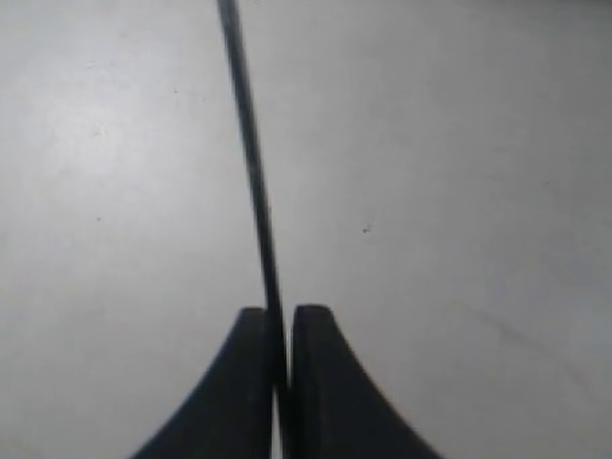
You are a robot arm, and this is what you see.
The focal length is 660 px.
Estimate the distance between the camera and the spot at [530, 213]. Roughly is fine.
20 centimeters

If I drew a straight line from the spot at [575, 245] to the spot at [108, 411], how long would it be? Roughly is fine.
17 centimeters

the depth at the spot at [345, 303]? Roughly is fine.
22 centimeters

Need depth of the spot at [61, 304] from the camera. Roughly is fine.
27 centimeters

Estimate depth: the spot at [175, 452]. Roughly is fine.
7 centimeters

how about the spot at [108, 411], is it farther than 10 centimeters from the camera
yes

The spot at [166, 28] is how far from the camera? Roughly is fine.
26 centimeters

